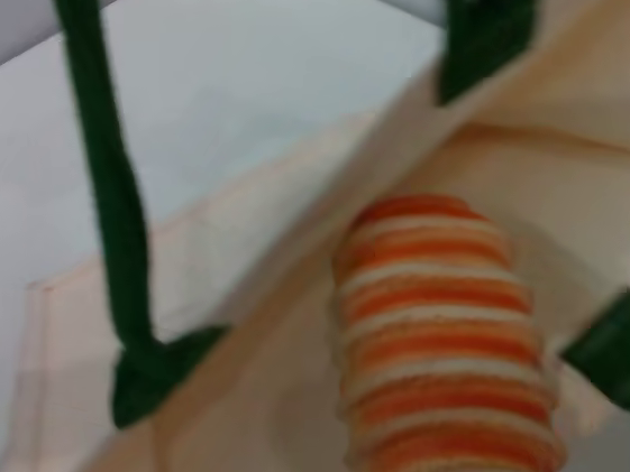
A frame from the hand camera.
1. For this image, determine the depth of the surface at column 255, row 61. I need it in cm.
About 50.5 cm
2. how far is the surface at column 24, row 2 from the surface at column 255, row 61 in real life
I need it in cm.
About 19.4 cm
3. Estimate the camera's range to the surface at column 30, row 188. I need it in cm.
About 47.7 cm
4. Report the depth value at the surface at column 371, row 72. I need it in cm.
About 45.8 cm
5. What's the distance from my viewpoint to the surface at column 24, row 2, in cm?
About 53.8 cm
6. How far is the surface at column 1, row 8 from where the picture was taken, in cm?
About 53.4 cm
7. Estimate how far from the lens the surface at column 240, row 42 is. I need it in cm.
About 52.5 cm
